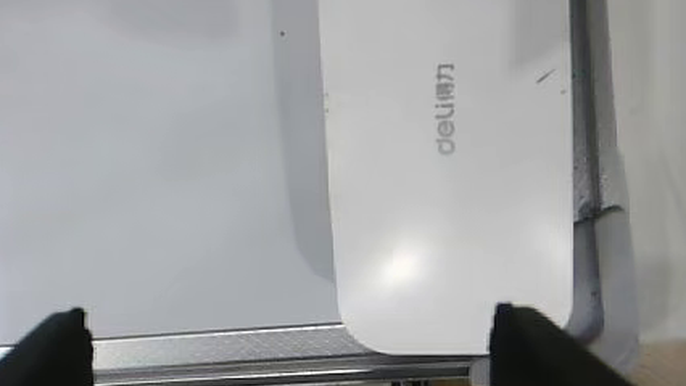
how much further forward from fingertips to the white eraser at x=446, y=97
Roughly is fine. 0.10 metres
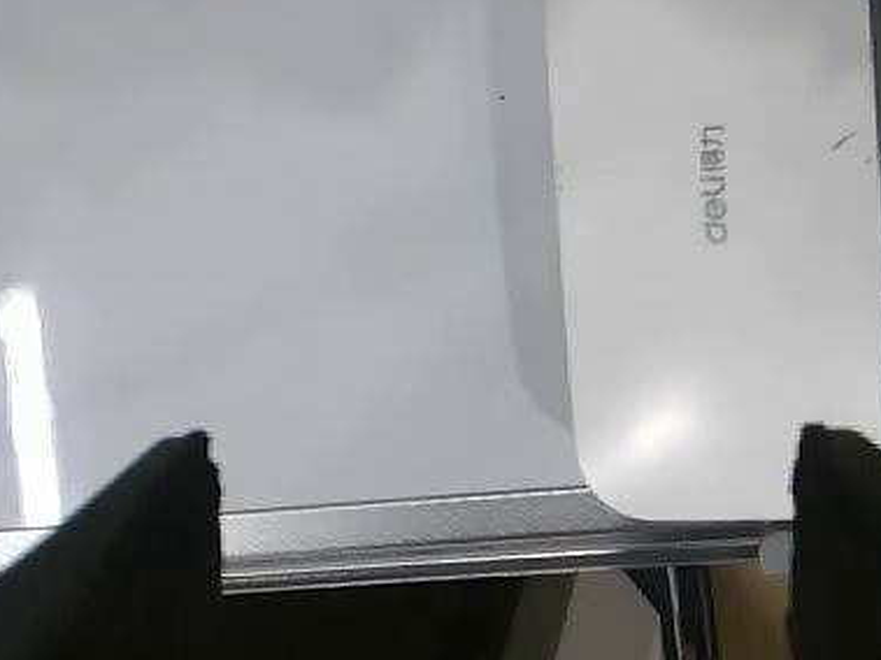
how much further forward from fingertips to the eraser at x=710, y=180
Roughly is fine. 0.12 metres
